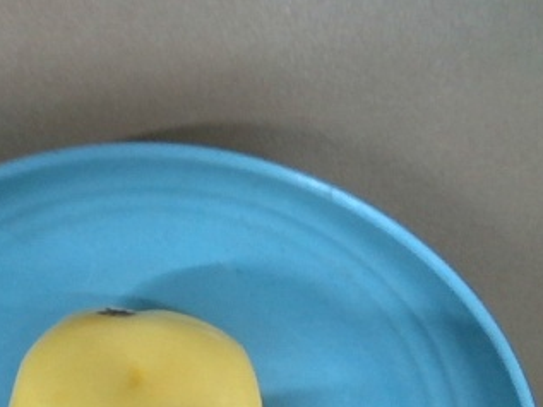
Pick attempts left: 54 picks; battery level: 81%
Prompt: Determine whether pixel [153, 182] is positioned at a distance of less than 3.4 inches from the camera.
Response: No

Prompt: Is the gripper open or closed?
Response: Can't tell, it's not in view

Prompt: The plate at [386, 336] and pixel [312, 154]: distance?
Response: Estimated: 1.9 inches.

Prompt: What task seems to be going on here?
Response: It isn't clear, but the camera is looking down at a rounded yellow item on a blue plate.

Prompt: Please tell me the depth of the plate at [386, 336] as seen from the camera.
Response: Depth: 6.7 inches.

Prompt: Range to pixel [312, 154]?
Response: Close to 6.7 inches.

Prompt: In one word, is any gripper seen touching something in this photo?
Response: No

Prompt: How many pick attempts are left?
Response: There are 54 picks left.

